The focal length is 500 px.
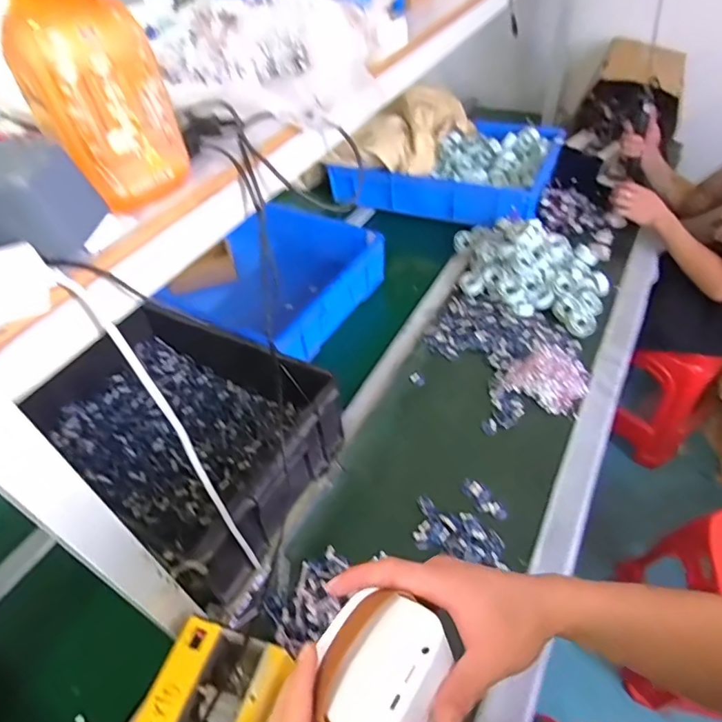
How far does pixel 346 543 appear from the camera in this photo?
30.99 inches

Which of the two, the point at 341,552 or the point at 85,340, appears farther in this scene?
the point at 341,552

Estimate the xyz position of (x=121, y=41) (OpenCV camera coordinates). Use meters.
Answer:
(-0.186, -0.249, 0.394)

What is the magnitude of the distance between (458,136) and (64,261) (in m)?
1.44

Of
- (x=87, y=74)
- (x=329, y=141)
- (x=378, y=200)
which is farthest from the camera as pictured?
(x=378, y=200)

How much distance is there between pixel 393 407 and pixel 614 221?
1024mm

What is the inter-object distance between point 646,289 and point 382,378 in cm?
72.8

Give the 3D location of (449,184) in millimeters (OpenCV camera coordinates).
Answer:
(258, -509, 1425)

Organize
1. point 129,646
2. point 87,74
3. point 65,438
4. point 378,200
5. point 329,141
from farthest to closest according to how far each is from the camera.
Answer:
point 378,200 > point 65,438 > point 129,646 > point 329,141 > point 87,74

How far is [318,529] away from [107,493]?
35.0cm

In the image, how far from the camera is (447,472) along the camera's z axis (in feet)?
2.88

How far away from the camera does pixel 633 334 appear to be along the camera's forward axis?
3.607 feet

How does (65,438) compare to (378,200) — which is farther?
(378,200)

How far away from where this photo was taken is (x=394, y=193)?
4.880 feet

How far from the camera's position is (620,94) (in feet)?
5.75

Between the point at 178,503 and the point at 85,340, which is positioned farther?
the point at 178,503

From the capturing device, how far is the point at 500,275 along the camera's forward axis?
3.890 ft

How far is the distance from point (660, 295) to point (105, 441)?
4.673 feet

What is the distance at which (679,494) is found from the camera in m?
1.75

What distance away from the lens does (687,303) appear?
1.36m

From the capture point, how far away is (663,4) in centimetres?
131.4

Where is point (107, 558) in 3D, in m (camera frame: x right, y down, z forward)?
(-0.233, 0.182, 0.465)

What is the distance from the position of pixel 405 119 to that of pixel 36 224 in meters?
1.26
